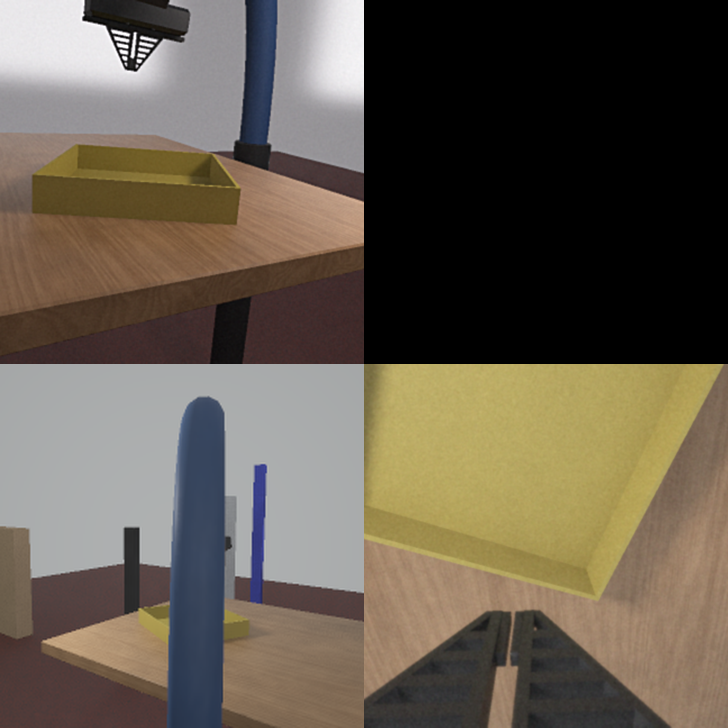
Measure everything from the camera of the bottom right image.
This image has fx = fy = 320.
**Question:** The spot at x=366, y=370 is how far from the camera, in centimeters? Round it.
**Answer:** The depth is 19 centimeters.

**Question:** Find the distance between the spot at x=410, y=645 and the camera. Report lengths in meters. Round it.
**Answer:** The depth is 0.29 meters.

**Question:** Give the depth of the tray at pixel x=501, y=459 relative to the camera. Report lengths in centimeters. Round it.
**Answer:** It's about 22 centimeters away.

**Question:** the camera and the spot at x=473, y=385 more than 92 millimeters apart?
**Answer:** yes

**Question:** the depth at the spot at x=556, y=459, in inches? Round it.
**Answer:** I'd say 9 inches.

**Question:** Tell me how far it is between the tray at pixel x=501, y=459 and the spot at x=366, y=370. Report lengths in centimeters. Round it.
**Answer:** Roughly 9 centimeters in a straight line.

